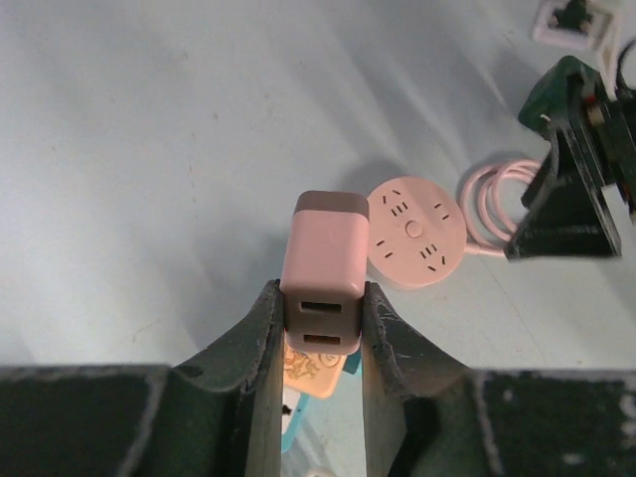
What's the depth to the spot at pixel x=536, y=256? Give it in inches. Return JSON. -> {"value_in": 12}
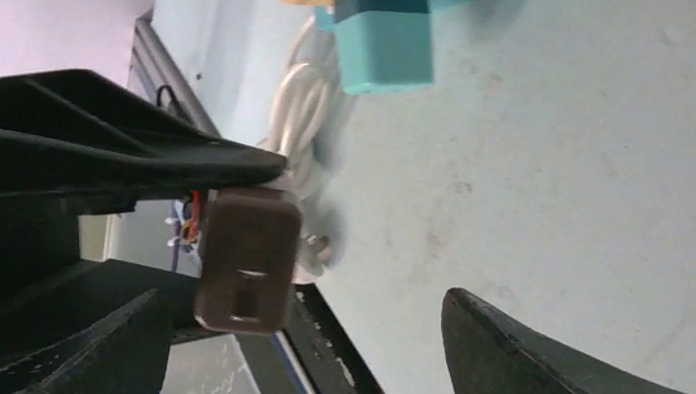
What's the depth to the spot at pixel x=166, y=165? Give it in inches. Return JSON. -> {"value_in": 6}
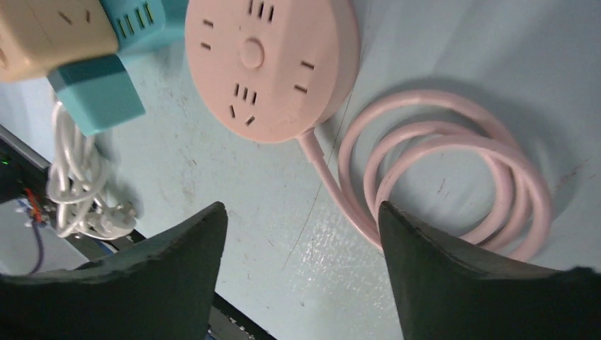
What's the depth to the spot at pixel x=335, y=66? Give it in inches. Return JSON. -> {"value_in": 6}
